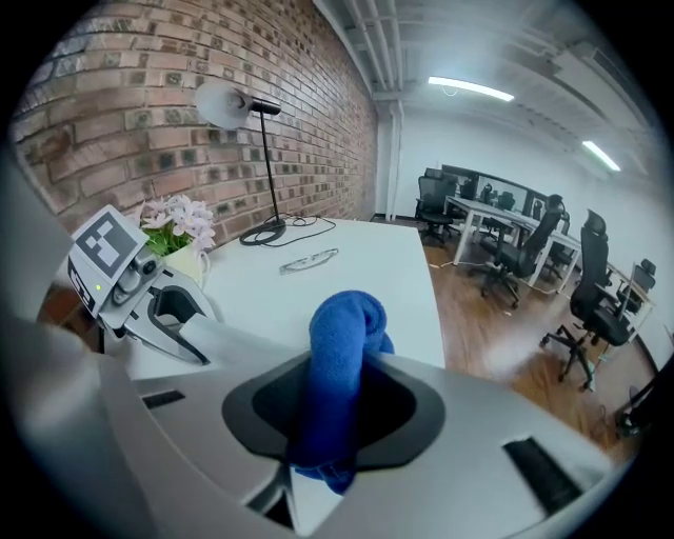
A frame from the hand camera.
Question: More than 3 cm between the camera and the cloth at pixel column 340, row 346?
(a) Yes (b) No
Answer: (a)

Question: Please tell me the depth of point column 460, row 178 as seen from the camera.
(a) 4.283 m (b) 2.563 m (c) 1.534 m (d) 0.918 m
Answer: (b)

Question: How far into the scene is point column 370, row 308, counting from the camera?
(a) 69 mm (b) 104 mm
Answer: (b)

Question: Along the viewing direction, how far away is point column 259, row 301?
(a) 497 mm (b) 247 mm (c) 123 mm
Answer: (b)

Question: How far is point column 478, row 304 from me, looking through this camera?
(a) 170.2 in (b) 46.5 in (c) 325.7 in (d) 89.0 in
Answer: (b)

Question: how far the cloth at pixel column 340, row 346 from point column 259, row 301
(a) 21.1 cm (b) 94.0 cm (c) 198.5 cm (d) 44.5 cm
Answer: (a)

